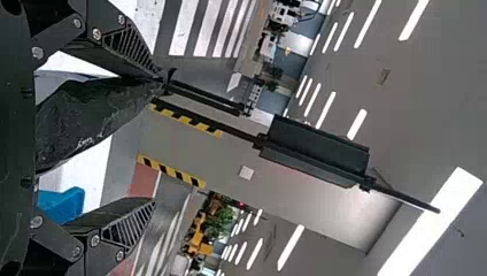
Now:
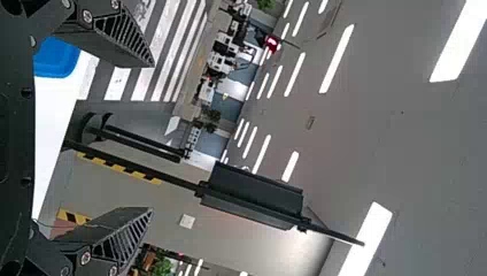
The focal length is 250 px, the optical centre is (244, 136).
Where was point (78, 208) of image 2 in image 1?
[153, 155]
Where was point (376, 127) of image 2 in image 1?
[473, 78]
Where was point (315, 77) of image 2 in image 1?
[394, 23]
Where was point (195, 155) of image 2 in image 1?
[257, 113]
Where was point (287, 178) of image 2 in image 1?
[352, 138]
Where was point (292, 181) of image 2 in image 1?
[357, 140]
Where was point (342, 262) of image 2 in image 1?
[409, 228]
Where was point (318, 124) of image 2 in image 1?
[394, 78]
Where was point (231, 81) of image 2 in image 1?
[294, 34]
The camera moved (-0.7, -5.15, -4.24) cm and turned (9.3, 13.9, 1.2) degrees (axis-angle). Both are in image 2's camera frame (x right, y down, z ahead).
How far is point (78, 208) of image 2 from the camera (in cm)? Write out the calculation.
Same point in image 1: (153, 155)
Lens distortion: small
Without the rotation = (153, 155) rotated by (-9.3, -13.9, -1.2) degrees = (73, 205)
Disparity in x = 73 - 78 = -5 px, too small to triangulate
Depth: about 222.0 cm
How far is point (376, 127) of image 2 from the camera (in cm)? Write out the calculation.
Same point in image 1: (473, 78)
Lens distortion: small
Without the rotation = (473, 78) rotated by (-9.3, -13.9, -1.2) degrees = (376, 122)
Disparity in y = 122 - 127 = -5 px, too small to triangulate
Depth: about 268.9 cm
